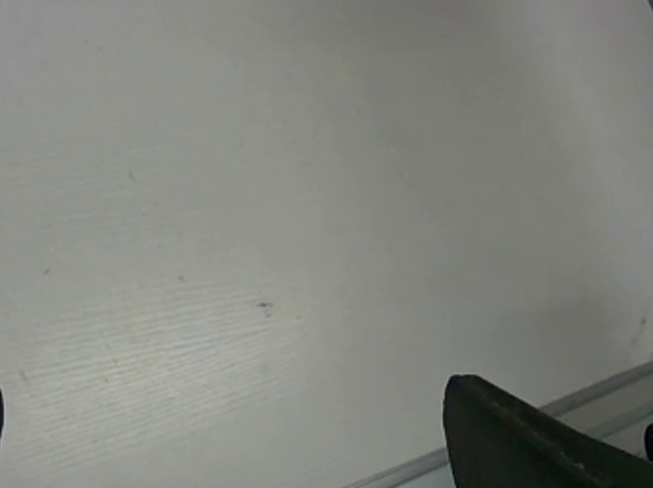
**Question:** Which object has the greater depth, the spot at (163, 458) or the spot at (146, 59)? Tell me briefly.
**Answer:** That would be the spot at (146, 59).

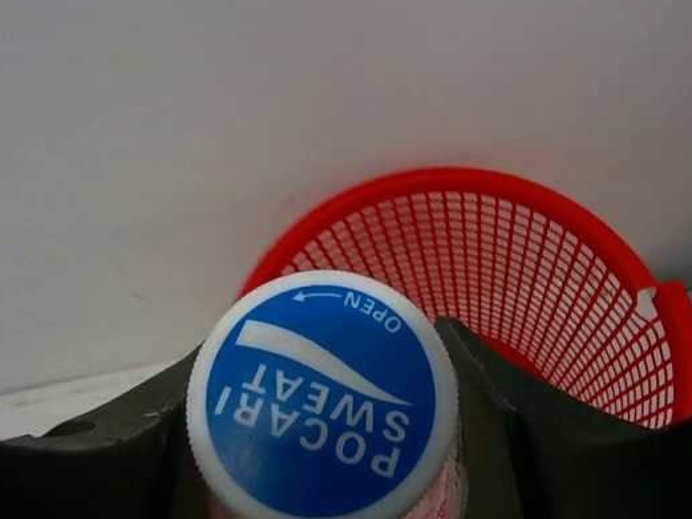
**Question:** Which object has the greater depth, the spot at (124, 226) or the spot at (610, 405)? Tell me briefly.
**Answer:** That would be the spot at (124, 226).

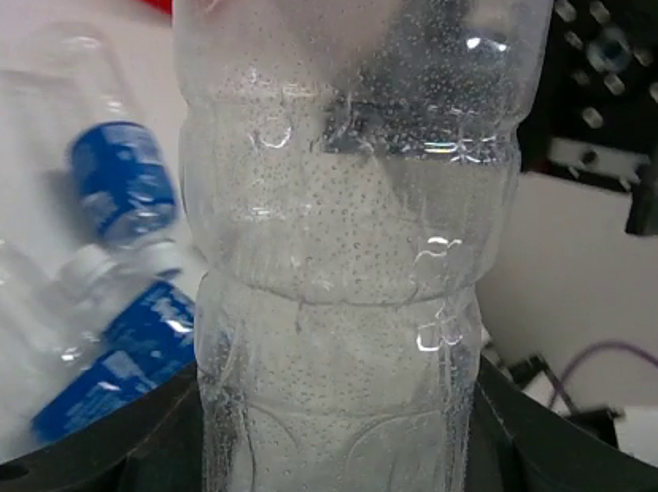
**Question:** Which object has the greater depth, the spot at (188, 246) or the spot at (592, 232)? Tell me briefly.
**Answer:** That would be the spot at (592, 232).

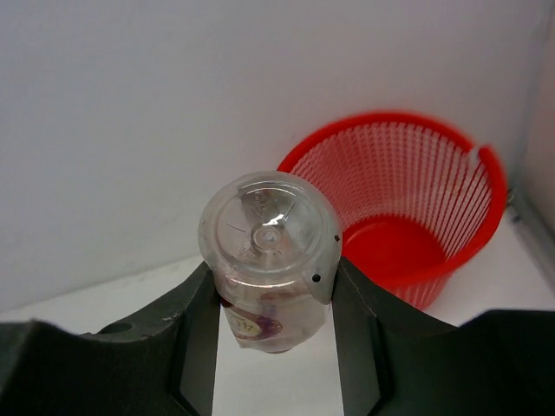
**Question:** Which object has the greater depth, the spot at (258, 372) or the spot at (386, 390)? Tell me briefly.
**Answer:** That would be the spot at (258, 372).

